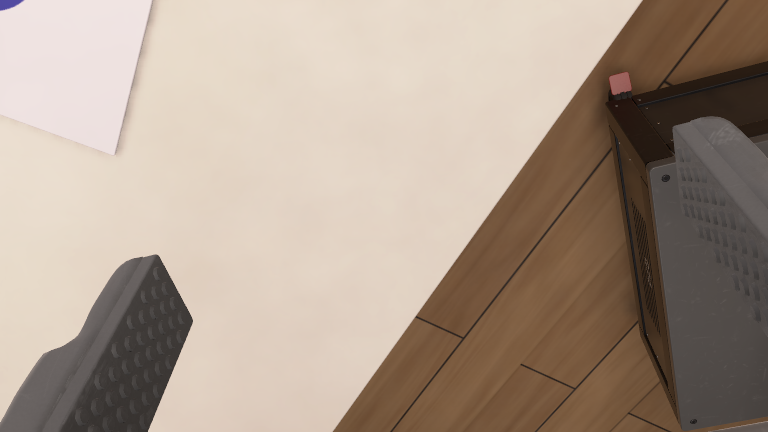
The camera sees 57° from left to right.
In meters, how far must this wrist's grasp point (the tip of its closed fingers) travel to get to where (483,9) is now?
0.302

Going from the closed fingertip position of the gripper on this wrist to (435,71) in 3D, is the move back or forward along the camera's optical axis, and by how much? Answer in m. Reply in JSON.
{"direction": "forward", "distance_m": 0.289}

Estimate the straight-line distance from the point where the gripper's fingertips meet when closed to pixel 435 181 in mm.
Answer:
330

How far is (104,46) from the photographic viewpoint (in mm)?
439

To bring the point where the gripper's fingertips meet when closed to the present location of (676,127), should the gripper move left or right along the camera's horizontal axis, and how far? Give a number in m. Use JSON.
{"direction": "right", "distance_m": 0.051}

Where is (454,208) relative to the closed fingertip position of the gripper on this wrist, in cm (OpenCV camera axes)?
(4.3, -0.8, 33.8)

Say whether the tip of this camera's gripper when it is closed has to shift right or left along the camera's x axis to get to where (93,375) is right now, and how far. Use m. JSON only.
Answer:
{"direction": "left", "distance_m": 0.057}

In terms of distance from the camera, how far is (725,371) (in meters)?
1.105

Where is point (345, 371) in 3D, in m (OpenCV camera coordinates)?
(-0.031, 0.124, 0.569)

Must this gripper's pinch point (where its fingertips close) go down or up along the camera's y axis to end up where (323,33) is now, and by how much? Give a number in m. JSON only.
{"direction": "up", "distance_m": 0.114}

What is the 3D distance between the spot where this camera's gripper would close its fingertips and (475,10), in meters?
0.302

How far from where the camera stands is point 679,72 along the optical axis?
1.177 metres

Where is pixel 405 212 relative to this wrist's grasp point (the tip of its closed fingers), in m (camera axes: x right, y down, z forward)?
(0.009, -0.006, 0.340)

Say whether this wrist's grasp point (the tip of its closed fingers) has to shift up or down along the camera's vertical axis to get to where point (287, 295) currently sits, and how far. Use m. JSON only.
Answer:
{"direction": "down", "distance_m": 0.056}

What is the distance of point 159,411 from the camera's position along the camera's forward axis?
597 mm

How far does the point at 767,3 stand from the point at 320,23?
96.2 cm

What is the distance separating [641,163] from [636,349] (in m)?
0.630

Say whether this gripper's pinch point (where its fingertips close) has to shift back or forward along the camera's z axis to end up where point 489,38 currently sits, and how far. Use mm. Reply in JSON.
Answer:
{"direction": "forward", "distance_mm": 278}

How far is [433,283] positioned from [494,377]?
1.057 m

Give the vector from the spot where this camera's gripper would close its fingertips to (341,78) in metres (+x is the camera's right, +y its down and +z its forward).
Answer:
(-0.033, -0.089, 0.293)
